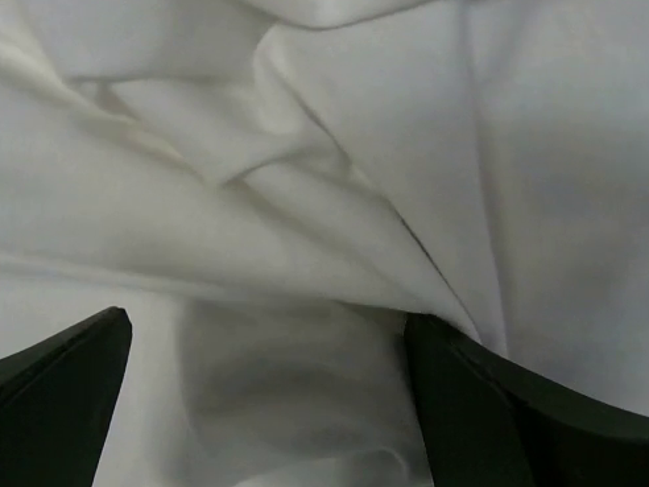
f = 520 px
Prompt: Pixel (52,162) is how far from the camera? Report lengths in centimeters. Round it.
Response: 14 cm

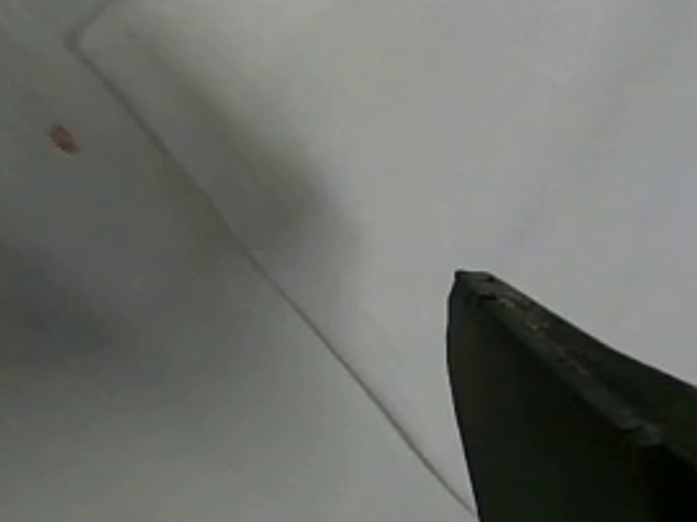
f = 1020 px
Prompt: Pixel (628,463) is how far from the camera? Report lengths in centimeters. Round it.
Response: 9 cm

